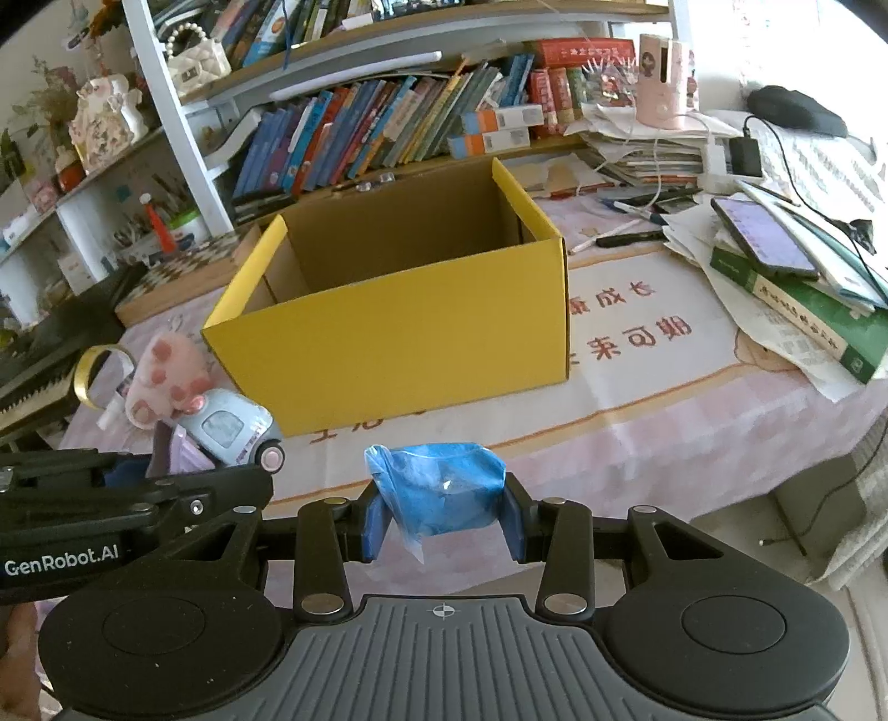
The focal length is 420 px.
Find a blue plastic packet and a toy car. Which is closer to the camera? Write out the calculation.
Blue plastic packet: at (436, 489), depth ~ 12.1 cm
Toy car: at (229, 426), depth ~ 14.7 cm
Depths: 12.1 < 14.7
Closer to the camera: blue plastic packet
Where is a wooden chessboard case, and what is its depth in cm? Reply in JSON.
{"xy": [205, 269], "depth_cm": 56.3}
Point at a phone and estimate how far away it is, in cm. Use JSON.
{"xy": [763, 239], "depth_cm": 30.5}
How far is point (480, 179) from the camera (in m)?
0.386
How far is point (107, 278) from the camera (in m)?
0.682
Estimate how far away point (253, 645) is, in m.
0.043
